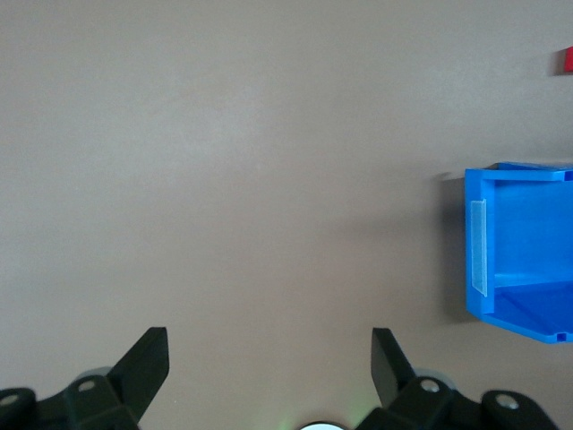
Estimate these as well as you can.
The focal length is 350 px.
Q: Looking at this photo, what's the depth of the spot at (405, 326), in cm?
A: 61.6 centimetres.
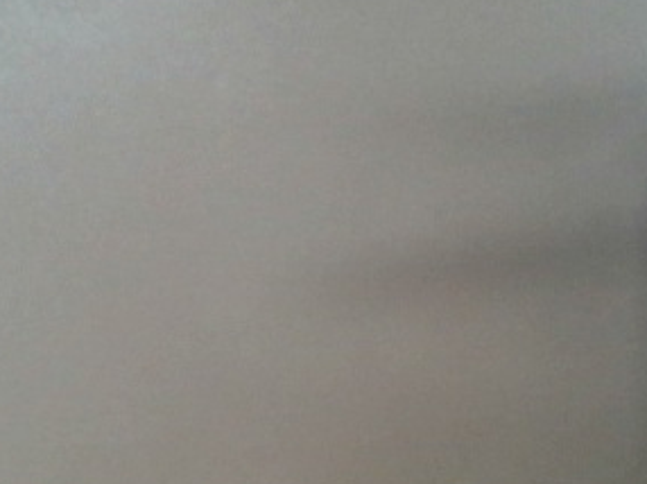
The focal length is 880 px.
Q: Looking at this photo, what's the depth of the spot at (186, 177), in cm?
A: 56.6 centimetres.
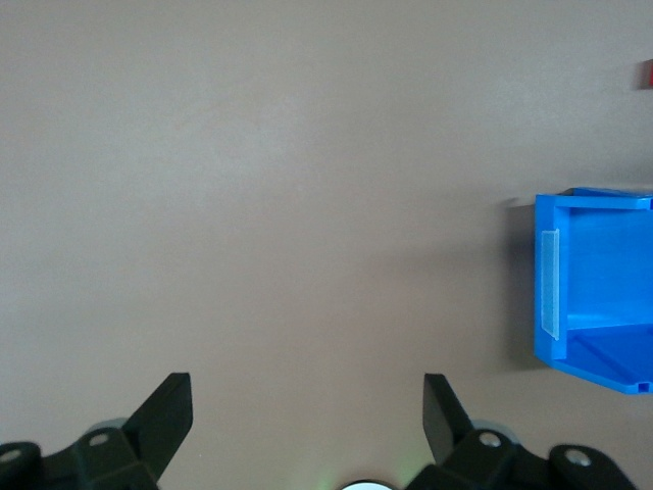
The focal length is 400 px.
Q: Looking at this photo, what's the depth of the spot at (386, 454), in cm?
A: 65.2 centimetres.
